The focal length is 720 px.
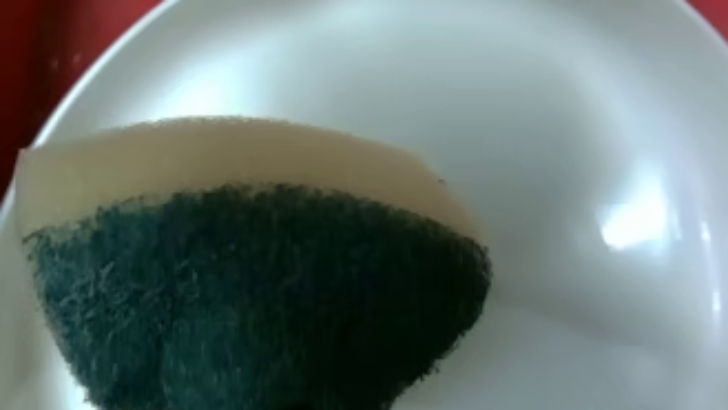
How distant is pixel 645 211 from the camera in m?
0.189

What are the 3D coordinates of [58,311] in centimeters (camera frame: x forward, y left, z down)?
(7.6, 3.4, 1.2)

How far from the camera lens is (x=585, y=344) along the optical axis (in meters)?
0.190

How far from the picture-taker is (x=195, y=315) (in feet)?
0.255

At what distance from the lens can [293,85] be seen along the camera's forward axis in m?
0.153

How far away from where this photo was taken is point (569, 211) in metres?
0.182

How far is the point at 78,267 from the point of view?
0.074 meters

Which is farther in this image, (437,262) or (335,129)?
(335,129)

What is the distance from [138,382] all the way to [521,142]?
11.9 centimetres

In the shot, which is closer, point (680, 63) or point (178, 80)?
point (178, 80)

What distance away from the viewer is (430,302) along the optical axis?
0.290 ft

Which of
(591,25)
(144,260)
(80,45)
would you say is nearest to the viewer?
(144,260)

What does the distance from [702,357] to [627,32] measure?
8.5cm

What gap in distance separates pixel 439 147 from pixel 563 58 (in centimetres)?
3.6

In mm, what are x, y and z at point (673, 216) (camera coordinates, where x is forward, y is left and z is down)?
(192, -75, 2)

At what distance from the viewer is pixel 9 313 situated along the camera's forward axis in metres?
0.140

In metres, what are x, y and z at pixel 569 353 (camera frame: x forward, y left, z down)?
(0.189, -0.049, 0.036)

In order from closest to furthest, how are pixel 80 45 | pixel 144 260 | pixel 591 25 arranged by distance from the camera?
pixel 144 260 < pixel 80 45 < pixel 591 25

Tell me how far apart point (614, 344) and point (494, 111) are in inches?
2.66

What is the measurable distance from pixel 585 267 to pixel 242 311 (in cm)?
12.6

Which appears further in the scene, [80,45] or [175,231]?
[80,45]

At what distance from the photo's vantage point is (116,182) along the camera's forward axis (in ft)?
0.263

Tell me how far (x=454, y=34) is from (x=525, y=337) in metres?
0.075
